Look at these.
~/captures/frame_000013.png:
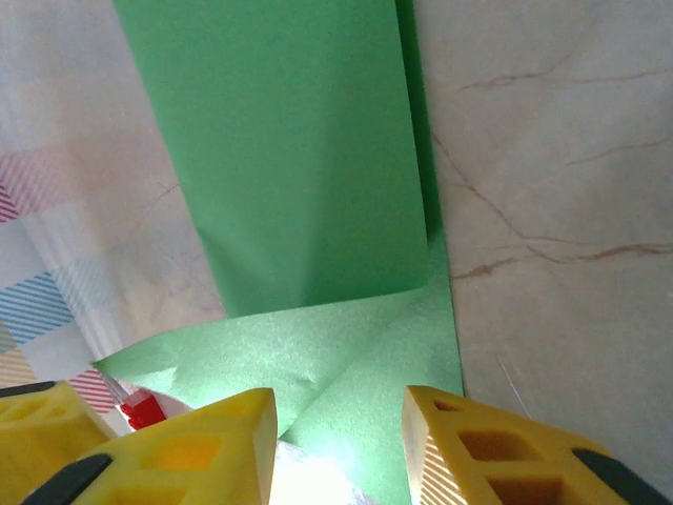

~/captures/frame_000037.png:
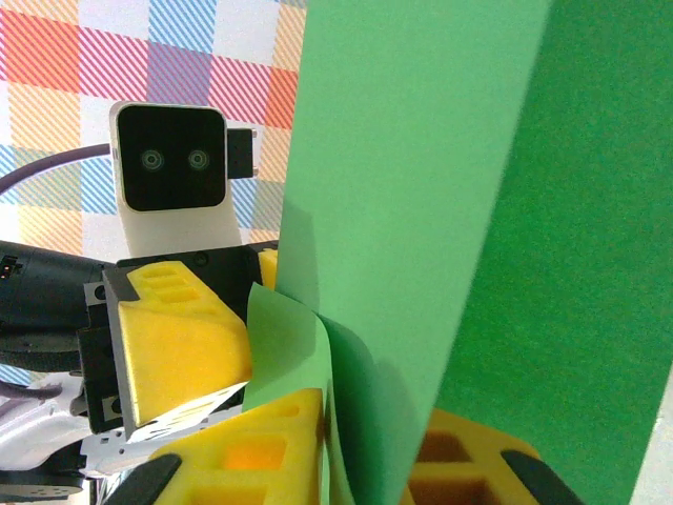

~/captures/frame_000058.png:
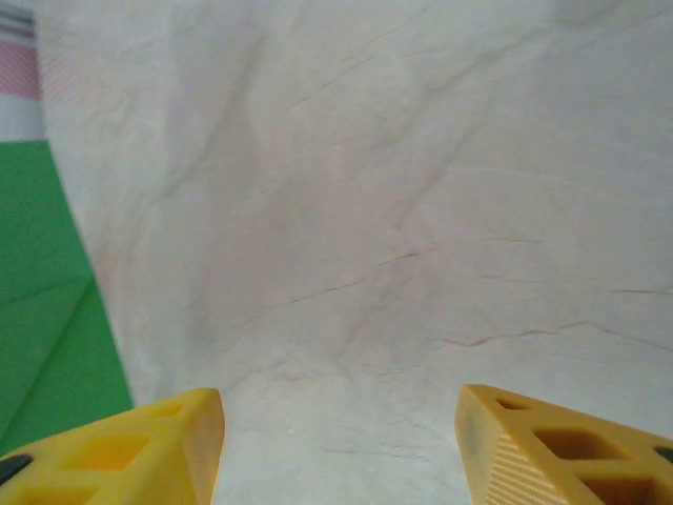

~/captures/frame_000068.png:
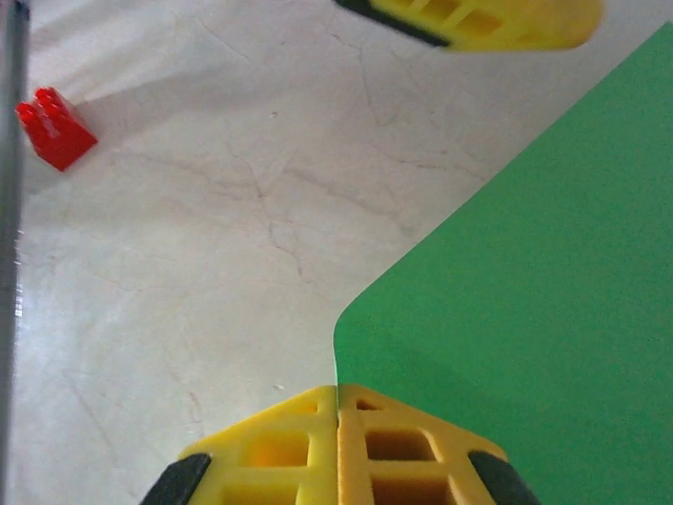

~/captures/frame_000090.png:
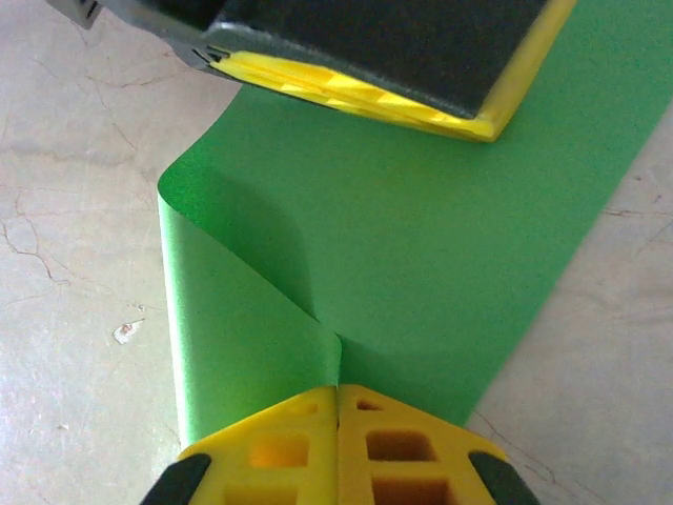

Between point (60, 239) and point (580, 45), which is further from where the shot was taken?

point (60, 239)

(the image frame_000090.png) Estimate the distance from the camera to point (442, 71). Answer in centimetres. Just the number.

5.3

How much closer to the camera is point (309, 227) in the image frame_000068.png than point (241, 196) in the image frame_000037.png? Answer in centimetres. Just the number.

50.3

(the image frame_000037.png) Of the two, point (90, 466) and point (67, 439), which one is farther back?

point (90, 466)

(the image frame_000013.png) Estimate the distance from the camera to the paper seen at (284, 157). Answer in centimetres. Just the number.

9.8

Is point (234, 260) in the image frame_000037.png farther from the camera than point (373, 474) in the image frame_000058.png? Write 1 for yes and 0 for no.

0

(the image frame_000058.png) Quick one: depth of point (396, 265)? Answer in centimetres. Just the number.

22.4

